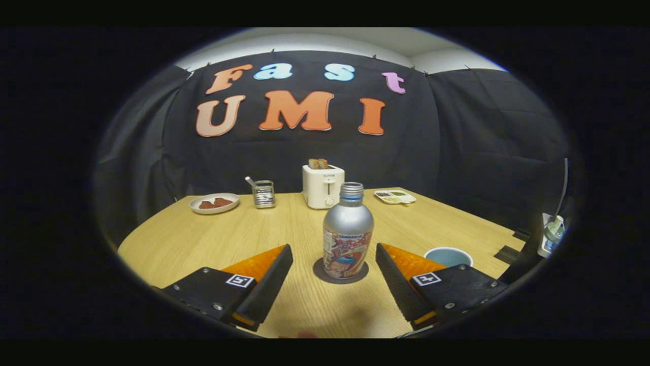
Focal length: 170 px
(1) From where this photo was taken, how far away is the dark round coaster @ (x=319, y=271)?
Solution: The dark round coaster @ (x=319, y=271) sits about 9.6 inches away.
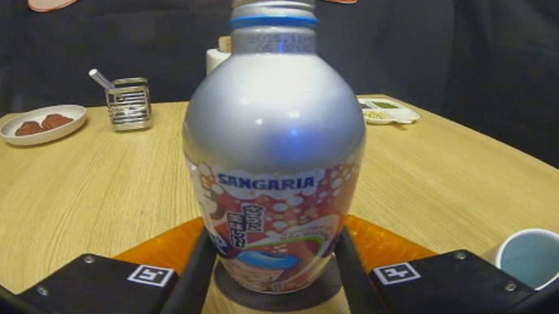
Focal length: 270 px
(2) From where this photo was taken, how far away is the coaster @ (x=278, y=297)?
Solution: The coaster @ (x=278, y=297) sits about 5.7 inches away.
